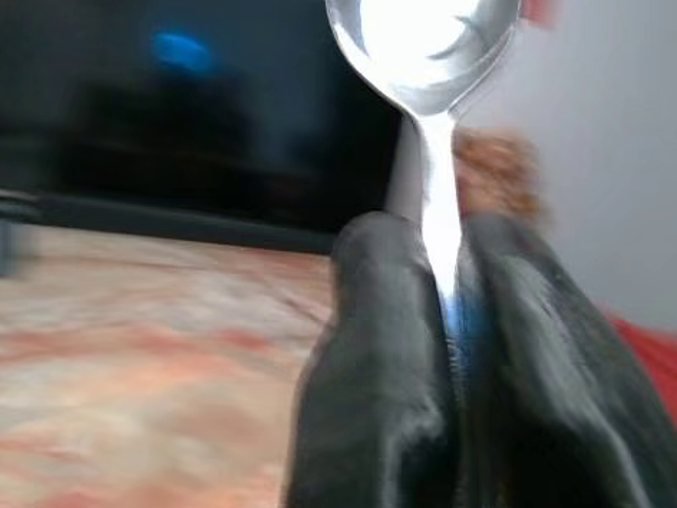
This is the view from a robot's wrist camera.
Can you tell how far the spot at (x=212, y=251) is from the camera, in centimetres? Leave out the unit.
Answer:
88.4
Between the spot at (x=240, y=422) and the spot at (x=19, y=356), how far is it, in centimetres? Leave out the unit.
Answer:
19.5
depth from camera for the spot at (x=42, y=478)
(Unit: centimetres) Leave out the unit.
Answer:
33.9
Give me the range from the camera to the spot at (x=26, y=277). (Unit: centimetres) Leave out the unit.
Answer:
65.0
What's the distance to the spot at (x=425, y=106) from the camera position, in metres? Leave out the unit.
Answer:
0.105
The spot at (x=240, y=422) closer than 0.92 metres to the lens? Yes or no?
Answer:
Yes.
